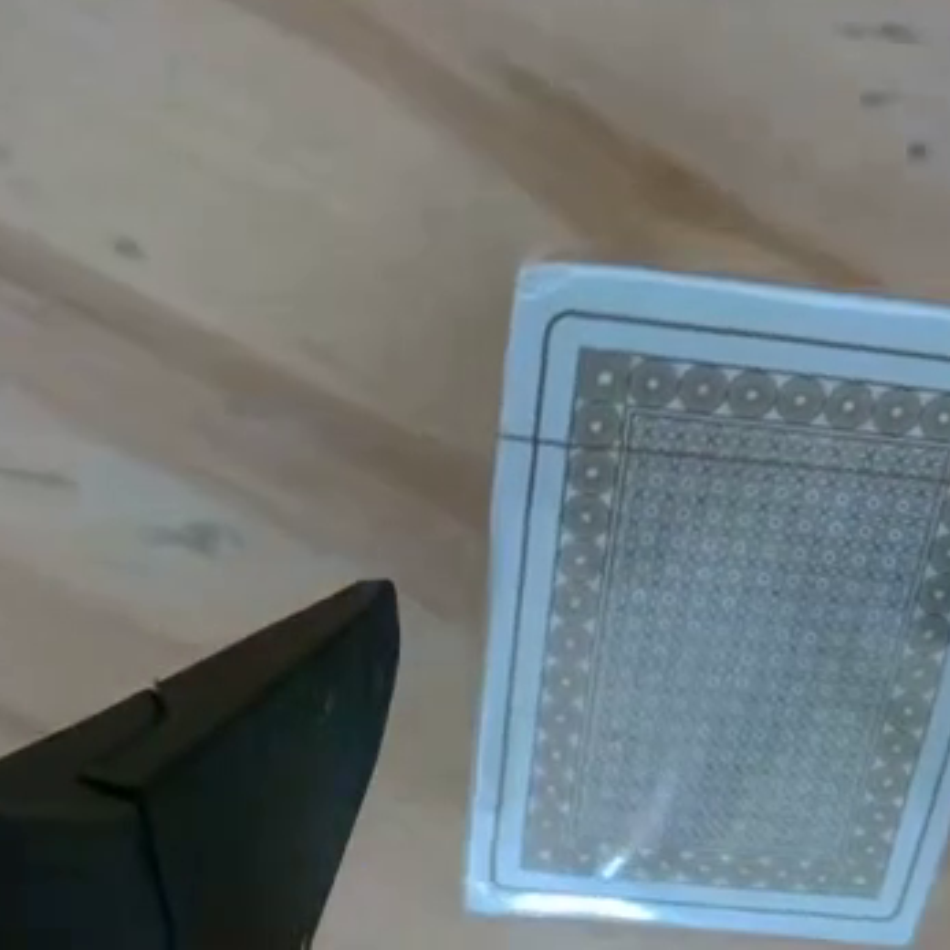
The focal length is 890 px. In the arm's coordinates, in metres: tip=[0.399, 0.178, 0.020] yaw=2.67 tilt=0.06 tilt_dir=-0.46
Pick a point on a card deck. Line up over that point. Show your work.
Card deck: pixel (776, 609)
Going straight down, the gripper lands at: (686, 609)
Offset right in the image ≈ 0.011 m
Offset up in the image ≈ 0.000 m
Image right, in the arm's axes = (cos(yaw), sin(yaw)) = (cos(2.67), sin(2.67)) = (-0.891, 0.454)
Image up, in the arm's axes = (-sin(yaw), cos(yaw)) = (-0.454, -0.891)
Move = offset right × image right + offset up × image up = 0.011 × (-0.891, 0.454) + 0.000 × (-0.454, -0.891) = (-0.010, 0.005) m
New position = tip + move = (0.399, 0.178) + (-0.010, 0.005) = (0.389, 0.183) m
Length of the move = √((-0.010)² + 0.005²) = 0.011 m
Lined up before the move (within 0.02 m)? 0.011 < 0.02, so yes
